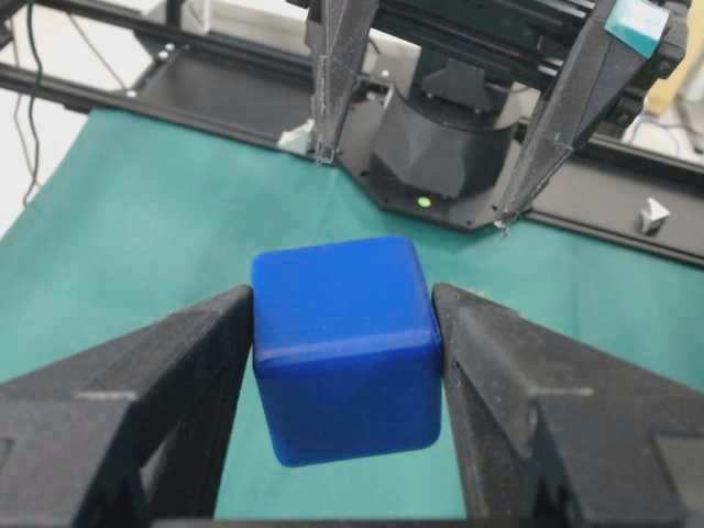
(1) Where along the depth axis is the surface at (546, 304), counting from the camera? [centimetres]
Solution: about 61.2 centimetres
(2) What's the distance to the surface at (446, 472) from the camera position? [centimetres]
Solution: about 49.5 centimetres
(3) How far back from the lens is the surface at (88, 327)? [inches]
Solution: about 20.1 inches
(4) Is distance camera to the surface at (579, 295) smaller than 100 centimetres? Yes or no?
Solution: yes
